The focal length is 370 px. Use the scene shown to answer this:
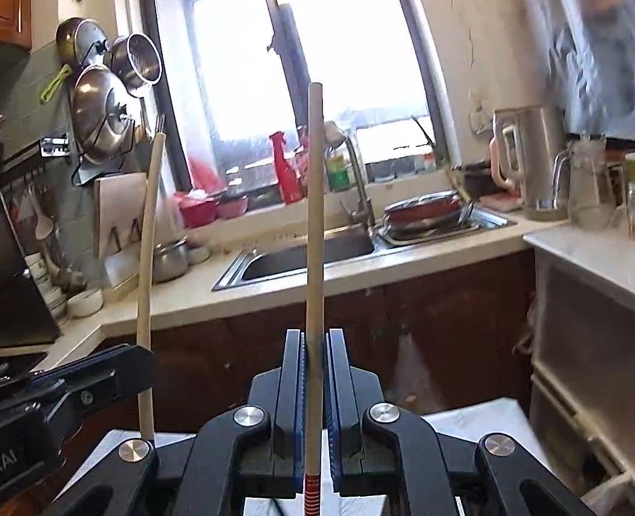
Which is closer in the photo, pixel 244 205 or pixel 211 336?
pixel 211 336

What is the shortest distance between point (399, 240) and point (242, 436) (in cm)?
94.8

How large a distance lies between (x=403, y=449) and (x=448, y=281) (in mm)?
793

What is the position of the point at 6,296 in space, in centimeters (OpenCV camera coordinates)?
(-78.0, 10.2, 69.0)

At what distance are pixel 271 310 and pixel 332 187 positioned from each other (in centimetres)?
60.3

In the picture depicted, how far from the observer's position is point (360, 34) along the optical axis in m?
1.24

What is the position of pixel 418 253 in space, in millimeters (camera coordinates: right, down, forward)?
(234, -9, 838)

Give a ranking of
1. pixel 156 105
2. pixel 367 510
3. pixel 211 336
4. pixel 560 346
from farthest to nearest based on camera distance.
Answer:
pixel 156 105 → pixel 211 336 → pixel 560 346 → pixel 367 510

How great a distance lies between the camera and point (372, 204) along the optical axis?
4.371ft

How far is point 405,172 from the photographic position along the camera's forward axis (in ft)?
4.41

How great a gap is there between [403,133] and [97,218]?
109.5 cm

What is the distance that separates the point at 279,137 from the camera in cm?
133.1

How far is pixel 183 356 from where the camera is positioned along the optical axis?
851 millimetres

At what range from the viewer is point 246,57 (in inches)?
51.09

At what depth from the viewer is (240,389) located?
2.839 ft

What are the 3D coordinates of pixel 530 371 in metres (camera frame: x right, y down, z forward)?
(0.577, 0.310, 0.855)

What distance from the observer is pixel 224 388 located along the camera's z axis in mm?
867

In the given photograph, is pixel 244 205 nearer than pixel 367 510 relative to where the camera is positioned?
No

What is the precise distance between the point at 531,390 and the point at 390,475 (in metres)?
1.04

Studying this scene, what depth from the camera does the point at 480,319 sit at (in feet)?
2.71

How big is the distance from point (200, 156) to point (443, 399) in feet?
4.06

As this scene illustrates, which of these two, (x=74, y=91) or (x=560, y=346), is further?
(x=74, y=91)

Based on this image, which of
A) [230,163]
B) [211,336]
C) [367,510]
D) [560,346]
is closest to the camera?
[367,510]
